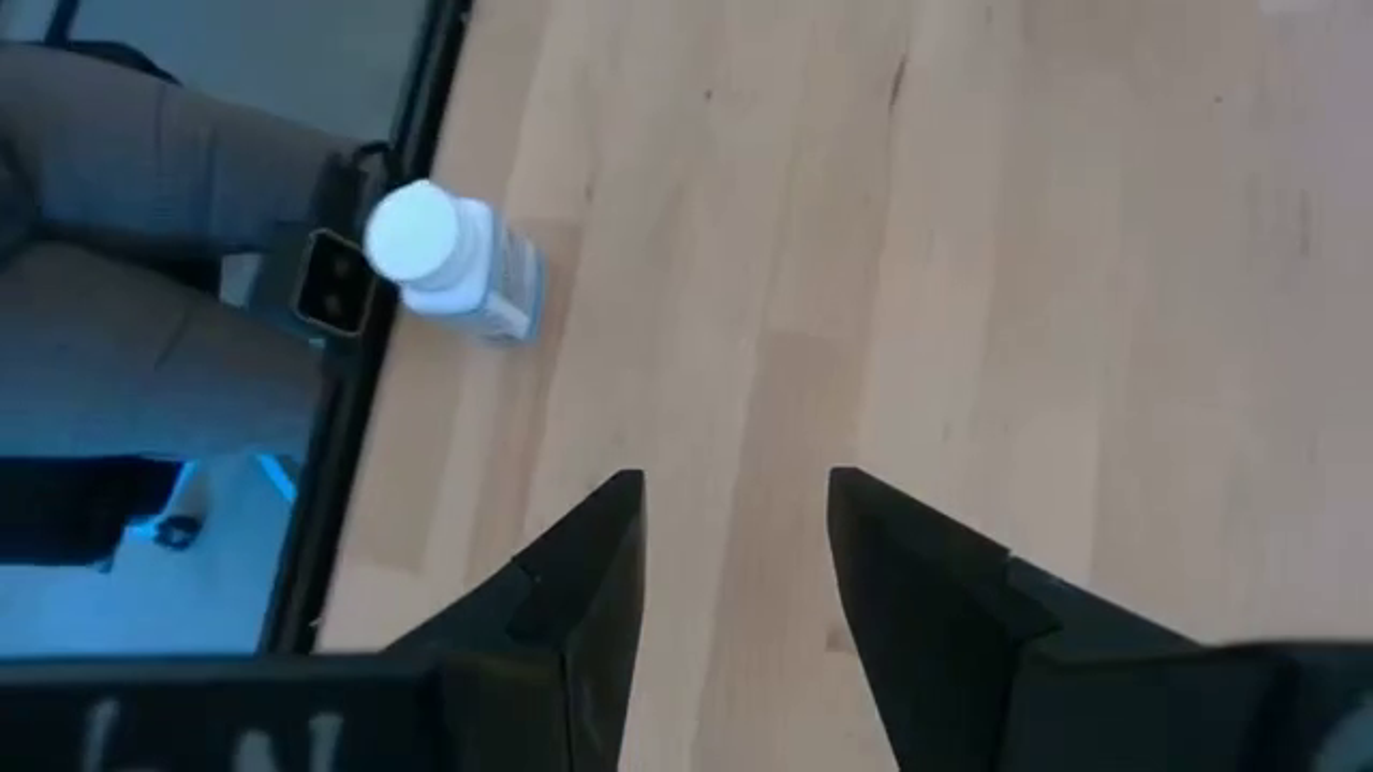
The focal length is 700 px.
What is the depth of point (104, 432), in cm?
59.8
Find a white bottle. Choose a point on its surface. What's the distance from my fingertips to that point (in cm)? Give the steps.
Where the fingertips would meet: at (751, 505), depth ≈ 10.9 cm
White bottle: at (440, 245), depth ≈ 26.4 cm
Ahead = object depth - fingertip depth = 26.4 - 10.9 = 15.5 cm
Right of the fingertips ≈ -10.2 cm
Down from the fingertips ≈ -7.1 cm
Total distance = √(ahead² + right² + down²) = √(15.5² + (-10.2)² + (-7.1)²) = 19.9 cm
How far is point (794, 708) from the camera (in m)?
0.283
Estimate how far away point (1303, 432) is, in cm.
25.9
